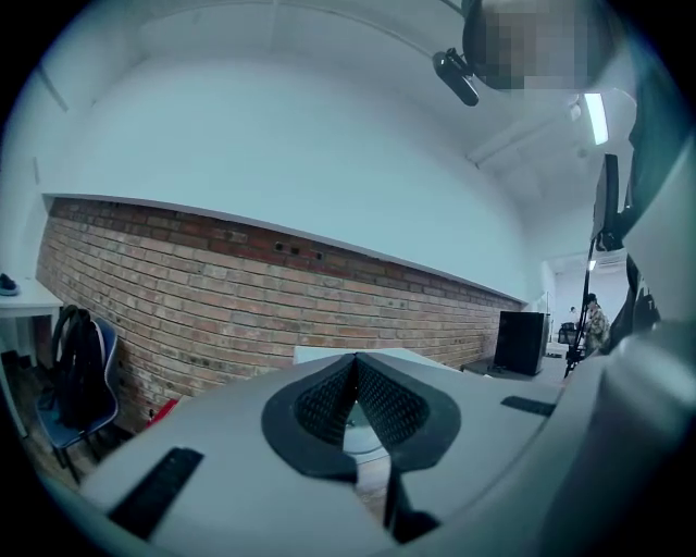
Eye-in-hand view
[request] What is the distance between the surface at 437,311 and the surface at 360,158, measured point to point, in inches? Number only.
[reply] 43.8
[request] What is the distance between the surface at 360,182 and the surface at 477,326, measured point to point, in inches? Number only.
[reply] 63.3
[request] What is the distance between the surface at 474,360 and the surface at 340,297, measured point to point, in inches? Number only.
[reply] 59.3
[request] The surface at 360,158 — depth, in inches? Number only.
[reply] 31.0
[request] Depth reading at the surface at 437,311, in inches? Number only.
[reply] 42.5
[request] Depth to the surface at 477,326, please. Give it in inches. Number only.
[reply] 50.9
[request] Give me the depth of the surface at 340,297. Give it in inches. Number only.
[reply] 32.4
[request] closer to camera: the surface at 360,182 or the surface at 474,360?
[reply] surface at 360,182
